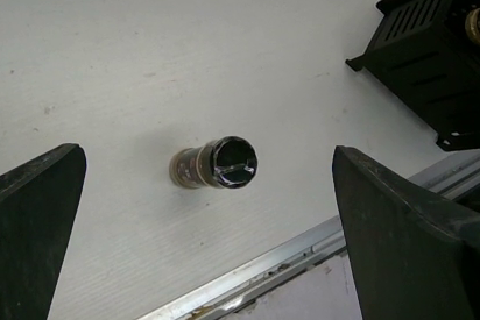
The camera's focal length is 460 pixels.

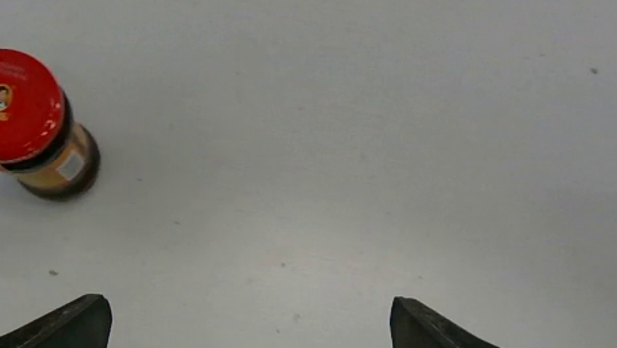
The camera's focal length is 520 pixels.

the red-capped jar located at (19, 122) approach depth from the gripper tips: 159 millimetres
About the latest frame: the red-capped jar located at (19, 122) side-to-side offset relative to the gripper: Left by 136 millimetres
